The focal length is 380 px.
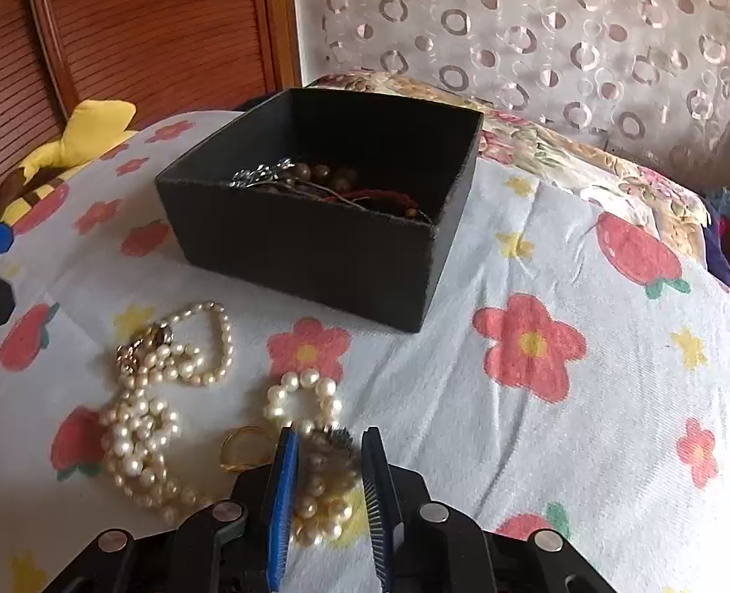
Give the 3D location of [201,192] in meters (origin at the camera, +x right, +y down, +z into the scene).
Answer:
(-0.066, -0.045, 0.142)

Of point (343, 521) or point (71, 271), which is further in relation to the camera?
point (71, 271)

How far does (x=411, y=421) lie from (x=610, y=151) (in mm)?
2055

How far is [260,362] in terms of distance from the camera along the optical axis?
14.8cm

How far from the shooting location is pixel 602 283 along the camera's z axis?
18.5 centimetres

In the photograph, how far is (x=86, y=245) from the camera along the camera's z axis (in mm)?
210

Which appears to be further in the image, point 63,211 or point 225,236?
point 63,211

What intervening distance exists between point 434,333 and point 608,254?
0.465ft

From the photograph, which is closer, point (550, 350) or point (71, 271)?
point (550, 350)

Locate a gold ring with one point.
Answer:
(240, 449)

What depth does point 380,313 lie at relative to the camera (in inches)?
6.16

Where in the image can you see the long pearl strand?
[160, 394]

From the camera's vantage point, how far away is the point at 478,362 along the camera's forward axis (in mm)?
150

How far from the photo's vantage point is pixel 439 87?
1773 mm

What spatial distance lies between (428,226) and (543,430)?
3.50 inches

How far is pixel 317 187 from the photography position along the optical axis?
19.1cm

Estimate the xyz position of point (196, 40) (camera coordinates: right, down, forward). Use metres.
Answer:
(-0.434, -0.735, 0.792)

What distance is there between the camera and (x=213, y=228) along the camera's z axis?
157 millimetres

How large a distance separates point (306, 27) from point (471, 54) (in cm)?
94.5
